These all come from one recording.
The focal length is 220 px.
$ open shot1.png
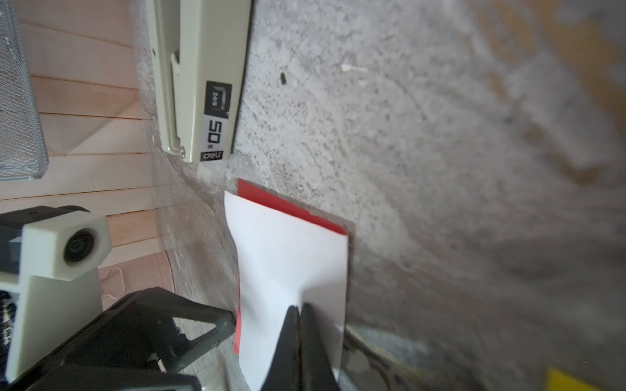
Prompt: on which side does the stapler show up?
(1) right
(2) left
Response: 2

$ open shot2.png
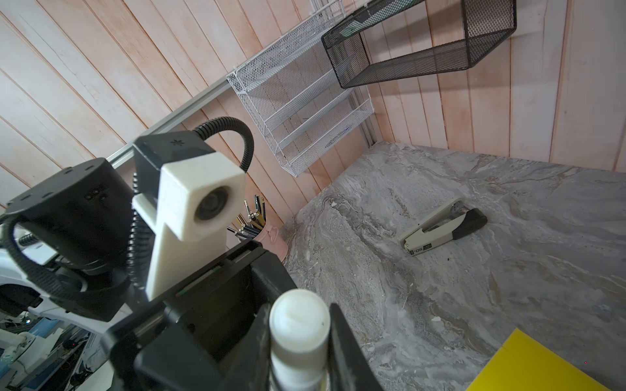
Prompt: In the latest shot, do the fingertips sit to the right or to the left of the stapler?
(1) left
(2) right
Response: 1

